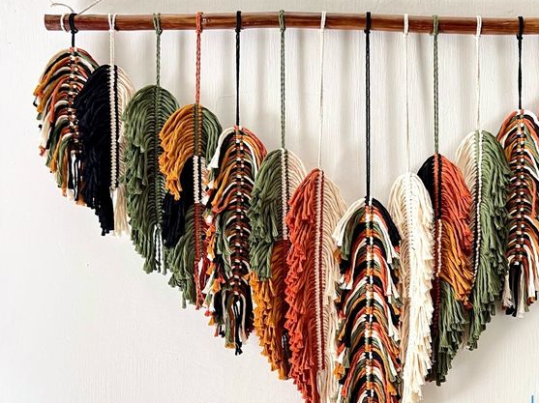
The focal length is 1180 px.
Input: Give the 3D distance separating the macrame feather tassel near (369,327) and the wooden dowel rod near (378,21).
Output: About 0.40 m
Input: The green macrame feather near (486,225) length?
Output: About 0.28 m
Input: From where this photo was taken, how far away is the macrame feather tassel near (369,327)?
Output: About 1.51 m
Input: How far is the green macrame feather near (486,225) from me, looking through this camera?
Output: About 1.52 m
